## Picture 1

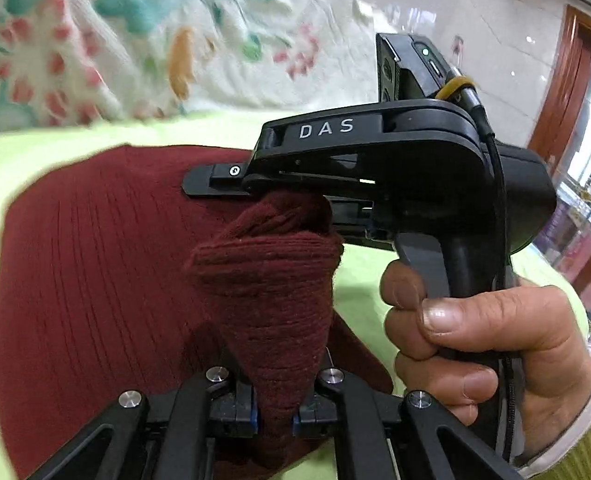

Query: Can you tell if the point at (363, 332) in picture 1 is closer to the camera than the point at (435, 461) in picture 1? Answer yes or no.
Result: no
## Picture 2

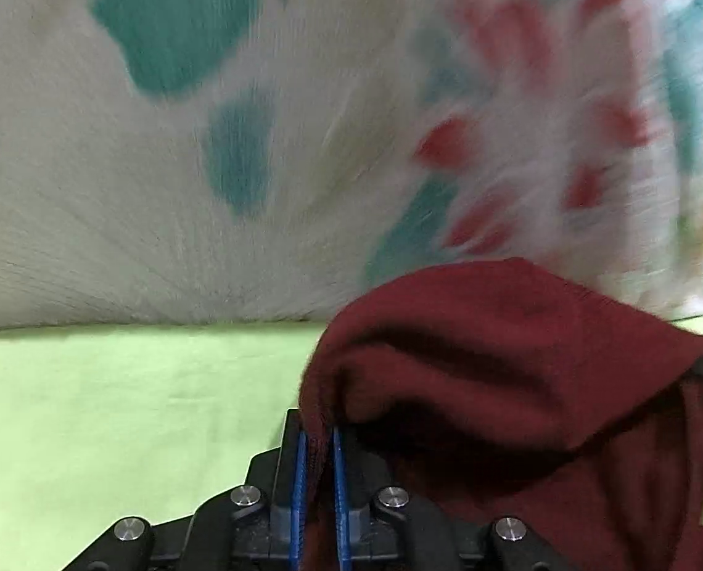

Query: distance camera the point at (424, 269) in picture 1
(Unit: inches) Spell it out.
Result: four inches
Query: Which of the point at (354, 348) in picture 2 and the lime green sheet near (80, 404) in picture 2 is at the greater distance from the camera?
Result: the lime green sheet near (80, 404) in picture 2
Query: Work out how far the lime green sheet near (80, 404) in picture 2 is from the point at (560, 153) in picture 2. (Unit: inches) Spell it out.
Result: eleven inches
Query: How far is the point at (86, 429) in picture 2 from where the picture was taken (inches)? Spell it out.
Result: six inches
